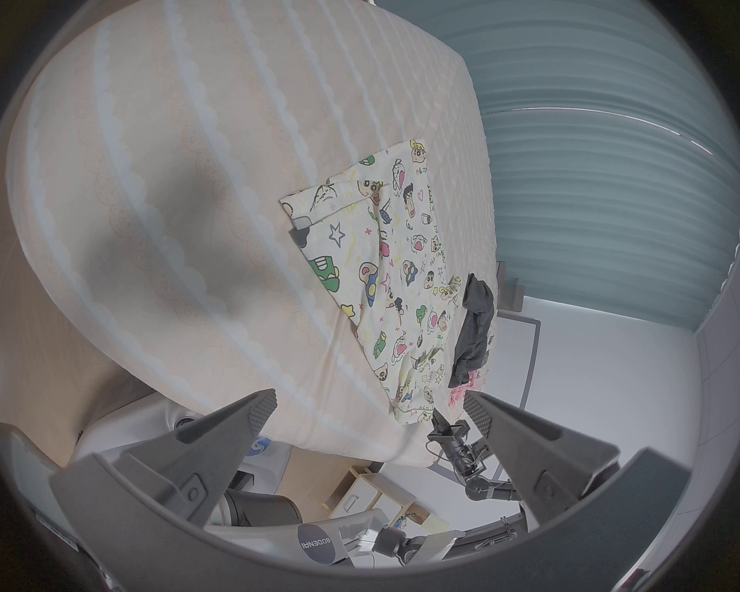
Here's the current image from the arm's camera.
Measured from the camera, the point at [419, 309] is 43 centimetres away.
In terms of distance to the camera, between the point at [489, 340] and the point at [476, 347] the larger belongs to the point at [489, 340].
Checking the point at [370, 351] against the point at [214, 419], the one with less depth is the point at [214, 419].
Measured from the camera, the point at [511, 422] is 6 centimetres away.
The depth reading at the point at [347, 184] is 22 centimetres.
